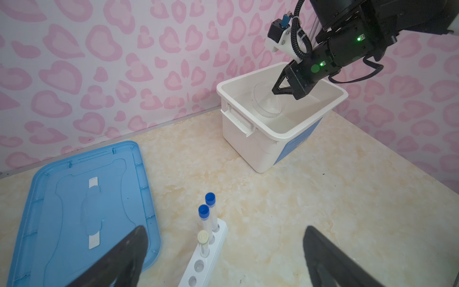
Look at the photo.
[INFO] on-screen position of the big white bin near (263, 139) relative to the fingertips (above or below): above
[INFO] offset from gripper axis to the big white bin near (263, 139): right: 10cm, down: 7cm
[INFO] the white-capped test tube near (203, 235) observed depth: 21cm
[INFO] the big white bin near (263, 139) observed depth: 36cm
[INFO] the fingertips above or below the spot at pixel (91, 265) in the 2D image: above
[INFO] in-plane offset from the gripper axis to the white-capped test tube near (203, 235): left: 2cm, down: 11cm
